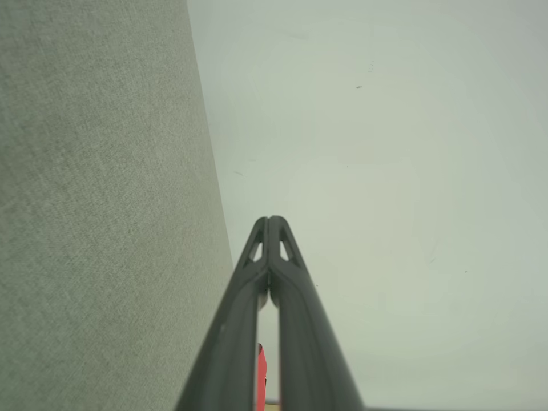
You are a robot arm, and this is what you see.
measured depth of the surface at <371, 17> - 17.6 in.
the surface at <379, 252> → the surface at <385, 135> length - 10.5 in.
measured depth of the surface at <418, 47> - 18.1 in.
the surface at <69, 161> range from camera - 6.2 in.
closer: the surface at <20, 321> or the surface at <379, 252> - The surface at <20, 321>.
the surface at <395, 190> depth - 22.7 in.
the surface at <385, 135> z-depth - 20.9 in.
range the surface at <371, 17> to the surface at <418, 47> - 3.7 in.
